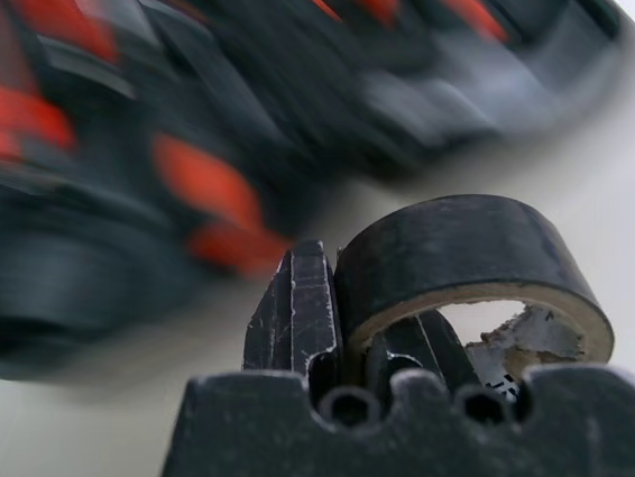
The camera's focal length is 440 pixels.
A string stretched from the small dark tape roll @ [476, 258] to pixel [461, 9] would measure 0.174 m.
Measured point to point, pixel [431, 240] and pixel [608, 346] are 0.034 m apart.
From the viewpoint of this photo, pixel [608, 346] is 0.075 m away.
